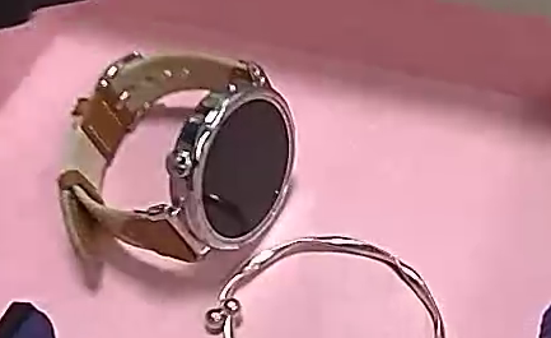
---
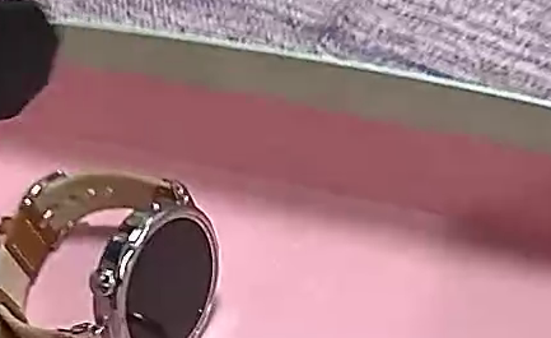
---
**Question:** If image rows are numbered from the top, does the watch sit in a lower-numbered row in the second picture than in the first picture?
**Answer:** No.

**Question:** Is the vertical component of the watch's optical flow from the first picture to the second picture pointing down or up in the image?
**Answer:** Down.

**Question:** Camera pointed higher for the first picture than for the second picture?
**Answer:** No.

